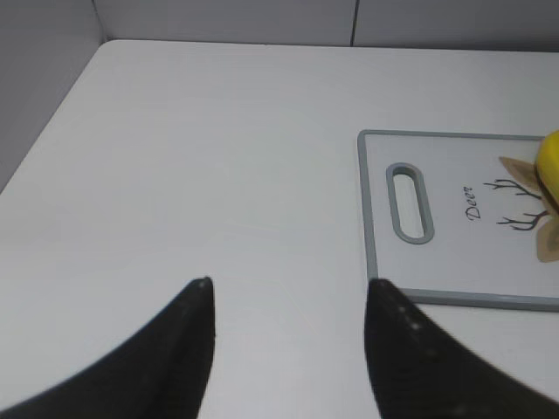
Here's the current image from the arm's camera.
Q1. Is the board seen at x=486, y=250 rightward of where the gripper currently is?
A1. Yes

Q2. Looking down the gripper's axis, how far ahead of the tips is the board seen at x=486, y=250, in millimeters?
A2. 266

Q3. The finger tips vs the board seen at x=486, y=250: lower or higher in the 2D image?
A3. Lower

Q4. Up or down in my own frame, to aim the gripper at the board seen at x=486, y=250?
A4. down

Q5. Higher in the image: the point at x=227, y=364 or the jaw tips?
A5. The jaw tips

